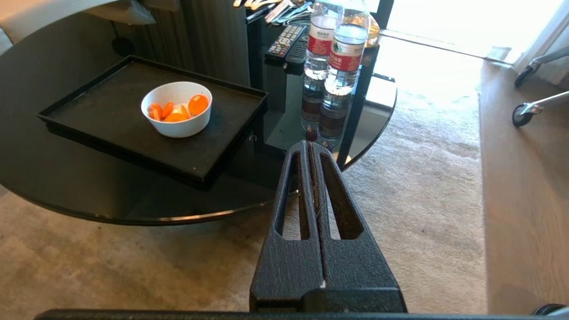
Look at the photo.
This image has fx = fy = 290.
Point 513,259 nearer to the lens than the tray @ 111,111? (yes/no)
No.
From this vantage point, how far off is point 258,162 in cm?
About 47.9 cm.
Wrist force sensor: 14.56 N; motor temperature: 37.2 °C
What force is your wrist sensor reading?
My wrist force sensor reads 14.56 N.
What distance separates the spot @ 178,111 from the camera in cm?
About 52.8 cm.
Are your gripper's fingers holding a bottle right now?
No, the gripper's fingers are closed with no bottle between them.
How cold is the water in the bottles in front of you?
I can't tell the water's temperature from a photo.
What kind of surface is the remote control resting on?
It is on a glossy black table with a rounded edge.
